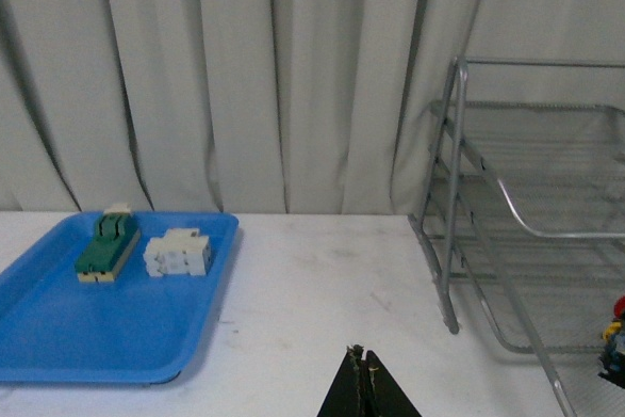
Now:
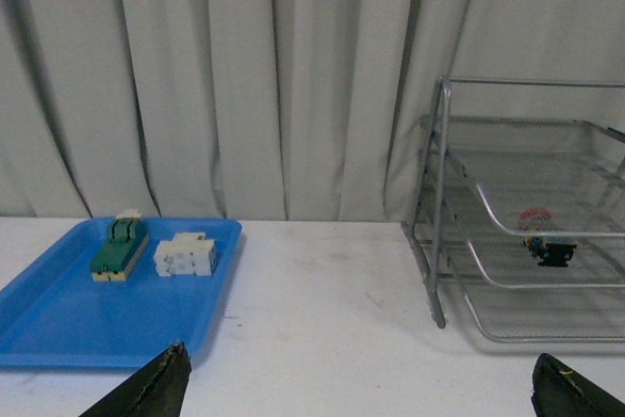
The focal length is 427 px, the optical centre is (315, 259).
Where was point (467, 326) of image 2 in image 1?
[483, 332]
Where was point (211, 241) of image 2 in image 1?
[205, 238]
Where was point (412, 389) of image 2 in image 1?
[424, 405]
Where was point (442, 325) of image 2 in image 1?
[455, 331]
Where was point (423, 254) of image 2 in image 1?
[432, 250]
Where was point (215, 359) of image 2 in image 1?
[208, 371]
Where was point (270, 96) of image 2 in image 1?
[268, 80]
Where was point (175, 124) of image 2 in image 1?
[165, 111]
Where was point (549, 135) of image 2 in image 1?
[570, 122]
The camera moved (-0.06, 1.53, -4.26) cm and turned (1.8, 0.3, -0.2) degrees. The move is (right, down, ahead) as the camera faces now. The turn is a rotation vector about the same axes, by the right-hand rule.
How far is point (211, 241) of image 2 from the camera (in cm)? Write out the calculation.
Match in image 1: (205, 238)
Lens distortion: small
Corrected for the turn = (205, 238) rotated by (-1.8, -0.3, 0.2) degrees = (203, 251)
Disparity in y = 251 - 241 = 10 px
Pixels from centre = 251 - 259 = -8 px
Depth = (focal length * move down - pixels from centre * move ahead) / disparity = (427 * 1.53 - (-8) * (-4.26)) / 10 = (653.31 - 34.08) / 10 = 619.23 / 10 = 61.9 cm
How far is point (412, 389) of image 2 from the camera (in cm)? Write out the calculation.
Match in image 1: (424, 405)
Lens distortion: small
Corrected for the turn = (424, 405) rotated by (-1.8, -0.3, 0.2) degrees = (422, 420)
Disparity in y = 420 - 389 = 31 px
Pixels from centre = 420 - 259 = 161 px
Depth = (focal length * move down - pixels from centre * move ahead) / disparity = (427 * 1.53 - 161 * (-4.26)) / 31 = (653.31 - (-685.86)) / 31 = 1339.17 / 31 = 43.2 cm
